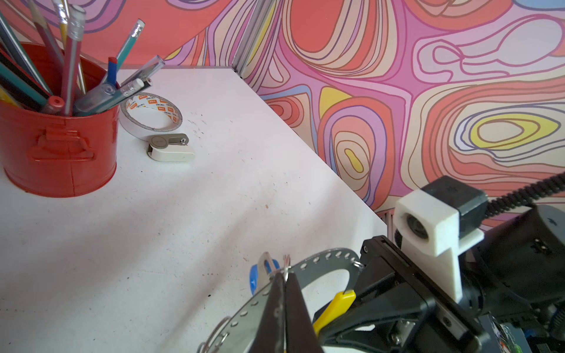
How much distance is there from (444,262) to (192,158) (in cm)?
35.4

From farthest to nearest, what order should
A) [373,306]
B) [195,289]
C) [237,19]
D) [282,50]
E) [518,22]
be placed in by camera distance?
[282,50] → [237,19] → [518,22] → [195,289] → [373,306]

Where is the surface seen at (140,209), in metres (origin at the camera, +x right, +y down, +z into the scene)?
(-0.191, 0.045, 0.263)

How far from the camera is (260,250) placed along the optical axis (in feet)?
1.076

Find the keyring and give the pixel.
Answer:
(324, 255)

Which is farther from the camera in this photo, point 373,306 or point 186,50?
point 186,50

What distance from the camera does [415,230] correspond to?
0.466 feet

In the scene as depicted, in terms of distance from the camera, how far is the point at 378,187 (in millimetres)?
676

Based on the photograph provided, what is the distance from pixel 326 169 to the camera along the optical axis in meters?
0.618

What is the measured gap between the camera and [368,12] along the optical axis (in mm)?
519

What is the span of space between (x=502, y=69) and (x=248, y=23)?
68.0cm

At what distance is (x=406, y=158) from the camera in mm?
605

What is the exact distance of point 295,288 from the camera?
0.265 feet

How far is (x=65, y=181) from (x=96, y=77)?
0.111 m

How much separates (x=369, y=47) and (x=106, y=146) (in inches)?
24.25

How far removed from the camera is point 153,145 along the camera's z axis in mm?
300

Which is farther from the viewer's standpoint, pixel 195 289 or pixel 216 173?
pixel 216 173

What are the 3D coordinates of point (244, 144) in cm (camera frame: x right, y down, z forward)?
(-9.4, -6.3, 46.6)
